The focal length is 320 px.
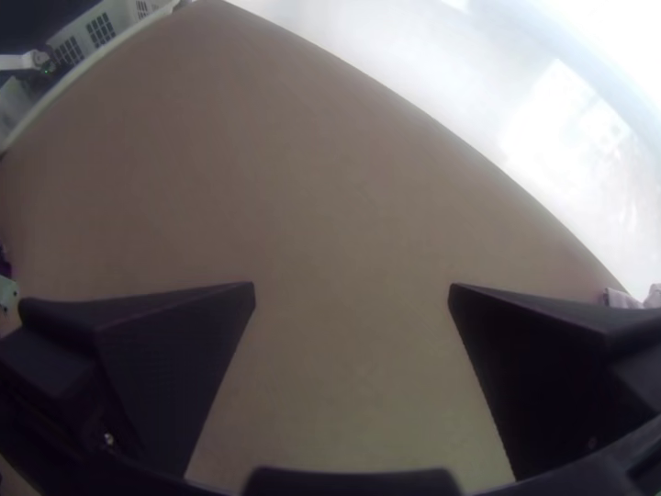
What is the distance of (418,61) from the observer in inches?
20.46

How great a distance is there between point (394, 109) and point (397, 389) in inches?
15.24

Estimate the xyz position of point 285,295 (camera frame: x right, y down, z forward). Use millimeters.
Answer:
(-50, 53, 344)

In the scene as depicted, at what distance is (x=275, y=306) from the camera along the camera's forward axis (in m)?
0.339

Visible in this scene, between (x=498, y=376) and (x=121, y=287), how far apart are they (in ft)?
1.291

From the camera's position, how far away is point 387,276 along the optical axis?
0.359m

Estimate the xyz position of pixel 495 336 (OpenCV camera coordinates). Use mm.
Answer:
(45, 26, 77)

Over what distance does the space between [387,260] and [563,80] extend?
1.355 ft

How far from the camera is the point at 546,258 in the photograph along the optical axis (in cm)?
38.2

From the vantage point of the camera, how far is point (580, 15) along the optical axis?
24.5 centimetres

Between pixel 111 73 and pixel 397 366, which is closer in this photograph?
pixel 397 366

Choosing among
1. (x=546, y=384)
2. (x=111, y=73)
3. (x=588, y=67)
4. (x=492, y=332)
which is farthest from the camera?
(x=111, y=73)

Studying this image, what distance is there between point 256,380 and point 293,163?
26.7cm

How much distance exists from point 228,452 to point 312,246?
0.262 m

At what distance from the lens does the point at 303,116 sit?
0.421 meters

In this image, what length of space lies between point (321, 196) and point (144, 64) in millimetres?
434

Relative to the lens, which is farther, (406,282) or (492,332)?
(406,282)

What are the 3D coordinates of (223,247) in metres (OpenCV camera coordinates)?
(-0.125, 0.002, 0.353)

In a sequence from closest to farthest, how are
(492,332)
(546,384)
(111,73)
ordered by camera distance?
1. (546,384)
2. (492,332)
3. (111,73)

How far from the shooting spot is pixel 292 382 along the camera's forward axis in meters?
0.315

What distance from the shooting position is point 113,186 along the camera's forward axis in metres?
0.362

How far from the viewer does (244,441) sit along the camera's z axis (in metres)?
0.289
